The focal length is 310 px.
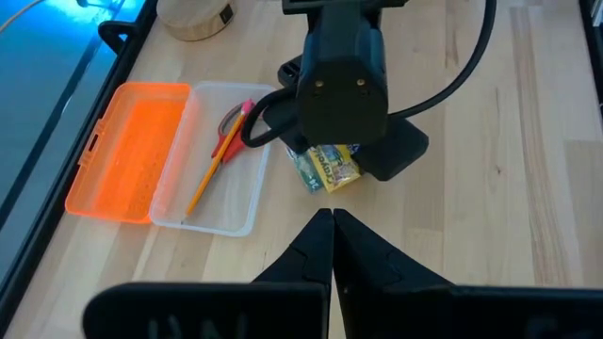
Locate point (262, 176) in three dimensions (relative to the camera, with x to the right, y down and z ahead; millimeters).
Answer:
(-57, 6, 417)

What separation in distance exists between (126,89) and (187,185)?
218 millimetres

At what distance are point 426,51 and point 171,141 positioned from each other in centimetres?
41.4

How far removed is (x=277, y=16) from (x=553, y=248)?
527 millimetres

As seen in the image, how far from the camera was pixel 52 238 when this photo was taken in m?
0.428

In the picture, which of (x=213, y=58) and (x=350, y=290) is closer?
(x=350, y=290)

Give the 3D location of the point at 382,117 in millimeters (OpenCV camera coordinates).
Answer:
(52, -36, 201)

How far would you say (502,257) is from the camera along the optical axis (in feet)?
1.117

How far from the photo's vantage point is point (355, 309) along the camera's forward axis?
7.4 centimetres

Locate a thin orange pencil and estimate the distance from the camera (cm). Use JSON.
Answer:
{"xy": [212, 169], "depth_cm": 41.9}

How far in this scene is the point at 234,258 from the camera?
38.3cm

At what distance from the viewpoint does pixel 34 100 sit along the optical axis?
1781 millimetres

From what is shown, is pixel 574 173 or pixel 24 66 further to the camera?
pixel 24 66

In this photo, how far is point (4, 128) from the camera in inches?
67.70

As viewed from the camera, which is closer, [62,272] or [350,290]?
[350,290]

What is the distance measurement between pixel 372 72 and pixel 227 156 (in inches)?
11.69

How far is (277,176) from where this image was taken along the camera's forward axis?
41.8 cm

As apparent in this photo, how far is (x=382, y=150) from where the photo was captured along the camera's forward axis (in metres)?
0.278

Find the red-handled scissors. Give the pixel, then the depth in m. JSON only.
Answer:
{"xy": [229, 127], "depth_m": 0.451}
